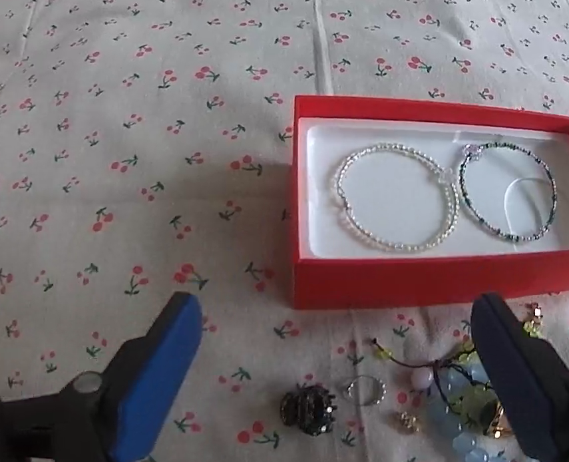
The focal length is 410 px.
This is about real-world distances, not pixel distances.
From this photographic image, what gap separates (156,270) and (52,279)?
2.52 inches

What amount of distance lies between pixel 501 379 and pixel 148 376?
0.265 ft

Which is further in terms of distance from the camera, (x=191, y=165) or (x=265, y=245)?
(x=191, y=165)

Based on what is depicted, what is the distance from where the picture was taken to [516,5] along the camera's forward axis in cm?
32.5

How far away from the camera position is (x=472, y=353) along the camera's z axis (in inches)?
7.31

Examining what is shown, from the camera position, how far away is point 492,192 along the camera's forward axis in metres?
0.20

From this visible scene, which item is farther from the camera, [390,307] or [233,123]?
[233,123]

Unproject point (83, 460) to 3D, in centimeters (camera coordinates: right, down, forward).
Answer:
(-3.5, 4.0, 5.6)

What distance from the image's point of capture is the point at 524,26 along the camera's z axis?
0.32 m

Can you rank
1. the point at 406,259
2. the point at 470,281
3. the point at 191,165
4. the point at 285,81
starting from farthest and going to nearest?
the point at 285,81 → the point at 191,165 → the point at 470,281 → the point at 406,259

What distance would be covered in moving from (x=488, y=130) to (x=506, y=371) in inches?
6.53

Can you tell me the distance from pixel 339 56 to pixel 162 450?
274mm

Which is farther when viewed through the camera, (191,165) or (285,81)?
(285,81)

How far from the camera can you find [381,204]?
0.627ft

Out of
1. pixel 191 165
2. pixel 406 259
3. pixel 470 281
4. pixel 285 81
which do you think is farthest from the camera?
pixel 285 81

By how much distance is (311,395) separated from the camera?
0.17 m

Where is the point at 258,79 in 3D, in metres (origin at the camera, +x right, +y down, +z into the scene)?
(-0.020, -0.104, 0.270)

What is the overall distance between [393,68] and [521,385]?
252 mm

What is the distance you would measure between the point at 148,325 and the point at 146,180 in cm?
8.8

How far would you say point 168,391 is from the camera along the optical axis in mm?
90

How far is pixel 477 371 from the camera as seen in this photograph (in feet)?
0.59

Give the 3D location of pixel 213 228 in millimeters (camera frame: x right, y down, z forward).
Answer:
(-38, -1, 218)

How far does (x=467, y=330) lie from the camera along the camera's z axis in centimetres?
19.2
